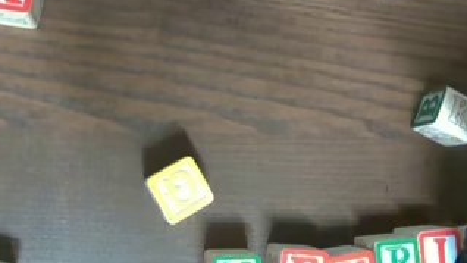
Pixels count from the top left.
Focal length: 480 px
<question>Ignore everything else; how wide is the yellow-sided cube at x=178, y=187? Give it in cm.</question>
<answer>roughly 3.0 centimetres</answer>
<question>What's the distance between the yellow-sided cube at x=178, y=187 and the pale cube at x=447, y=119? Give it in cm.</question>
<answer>roughly 18.5 centimetres</answer>
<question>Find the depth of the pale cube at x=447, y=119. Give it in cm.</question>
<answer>roughly 31.8 centimetres</answer>
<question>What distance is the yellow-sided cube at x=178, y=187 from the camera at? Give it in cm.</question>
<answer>roughly 27.8 centimetres</answer>
